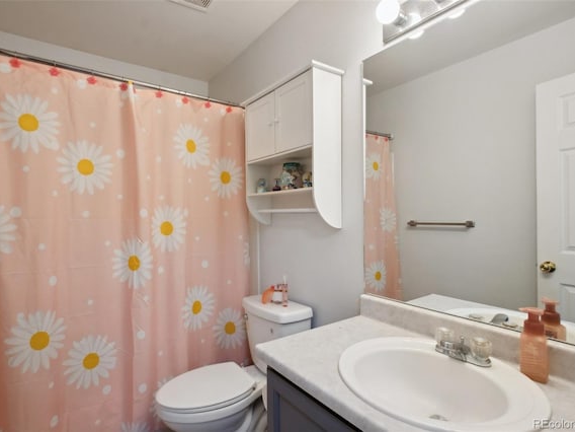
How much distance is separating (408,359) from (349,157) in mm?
825

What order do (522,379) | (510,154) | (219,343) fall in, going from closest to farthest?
(522,379) → (510,154) → (219,343)

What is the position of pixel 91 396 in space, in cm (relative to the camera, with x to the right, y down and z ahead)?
(-93, 85, 135)

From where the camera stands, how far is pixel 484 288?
0.97 m

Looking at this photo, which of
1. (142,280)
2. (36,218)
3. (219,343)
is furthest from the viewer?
(219,343)

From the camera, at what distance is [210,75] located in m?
2.46

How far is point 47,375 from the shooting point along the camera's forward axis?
125cm

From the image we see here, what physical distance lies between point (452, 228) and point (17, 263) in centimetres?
174

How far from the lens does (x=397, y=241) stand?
3.99ft

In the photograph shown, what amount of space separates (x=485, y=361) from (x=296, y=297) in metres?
0.96

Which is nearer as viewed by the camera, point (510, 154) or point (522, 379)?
point (522, 379)

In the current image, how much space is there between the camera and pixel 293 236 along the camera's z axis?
167 cm

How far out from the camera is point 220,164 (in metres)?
1.78

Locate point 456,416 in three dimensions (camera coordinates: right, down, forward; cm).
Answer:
(44, 52, 79)

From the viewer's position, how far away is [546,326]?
2.77 ft

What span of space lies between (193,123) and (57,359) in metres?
1.35

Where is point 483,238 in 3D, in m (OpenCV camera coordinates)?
(0.62, 0.07, 0.97)

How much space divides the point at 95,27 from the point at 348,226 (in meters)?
1.96

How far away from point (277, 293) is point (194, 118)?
3.63 feet

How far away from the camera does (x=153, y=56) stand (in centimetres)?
212

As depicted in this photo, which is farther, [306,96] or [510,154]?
[306,96]

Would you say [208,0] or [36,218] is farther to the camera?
[208,0]

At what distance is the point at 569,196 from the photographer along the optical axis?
2.63ft
